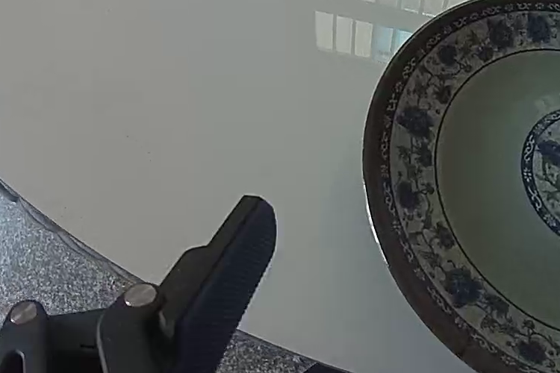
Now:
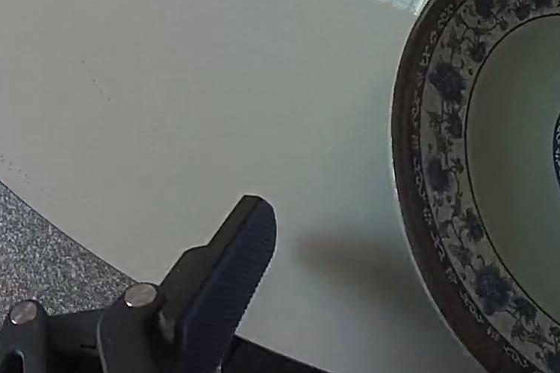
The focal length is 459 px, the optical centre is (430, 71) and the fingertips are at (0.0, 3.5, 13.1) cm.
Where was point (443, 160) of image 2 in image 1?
[413, 184]
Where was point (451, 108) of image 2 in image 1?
[420, 142]
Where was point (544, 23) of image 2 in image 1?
[508, 61]
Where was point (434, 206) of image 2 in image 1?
[404, 220]
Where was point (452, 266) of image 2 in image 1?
[421, 267]
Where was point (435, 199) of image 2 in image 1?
[404, 215]
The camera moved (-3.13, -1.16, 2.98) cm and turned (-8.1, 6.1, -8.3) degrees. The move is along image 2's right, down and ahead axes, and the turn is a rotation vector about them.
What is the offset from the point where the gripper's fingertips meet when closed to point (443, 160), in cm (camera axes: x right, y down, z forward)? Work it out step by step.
In image 1: (413, 184)
Lens distortion: small
Corrected for the turn = (413, 184) rotated by (8.1, -6.1, 8.3) degrees = (353, 111)
Parallax in x = 353 - 443 = -90 px
Pixels from centre = 353 - 430 = -77 px
Depth = (focal length * move right - pixels from centre * move ahead) / parallax = (459 * (-3.13) - (-77) * 2.98) / (-90) = (-1436.67 - (-229.46)) / (-90) = -1207.21 / (-90) = 13.4 cm
Right of the camera = (x - centre x) * depth / focal length = (443 - 430) * 13.4 / 459 = 0.4 cm
Down from the camera = (y - centre y) * depth / focal length = (160 - 71) * 13.4 / 459 = 2.6 cm
From the fingertips = (right, down, depth) - fingertips = (0.4, 2.6, 13.4) - (0.0, 3.5, 13.1) = (0.4, -0.9, 0.3) cm
Between the fingers? maybe
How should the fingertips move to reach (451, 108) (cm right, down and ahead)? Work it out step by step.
In image 1: (420, 142)
Lens distortion: small
Corrected for the turn = (420, 142) rotated by (8.1, -6.1, 8.3) degrees = (366, 71)
Parallax in x = 366 - 451 = -85 px
Pixels from centre = 366 - 430 = -64 px
Depth = (focal length * move right - pixels from centre * move ahead) / parallax = (459 * (-3.13) - (-64) * 2.98) / (-85) = (-1436.67 - (-190.72)) / (-85) = -1245.95 / (-85) = 14.7 cm
Right of the camera = (x - centre x) * depth / focal length = (451 - 430) * 14.7 / 459 = 0.7 cm
Down from the camera = (y - centre y) * depth / focal length = (108 - 71) * 14.7 / 459 = 1.2 cm
From the fingertips = (right, down, depth) - fingertips = (0.7, 1.2, 14.7) - (0.0, 3.5, 13.1) = (0.7, -2.3, 1.6) cm
Between the fingers? no
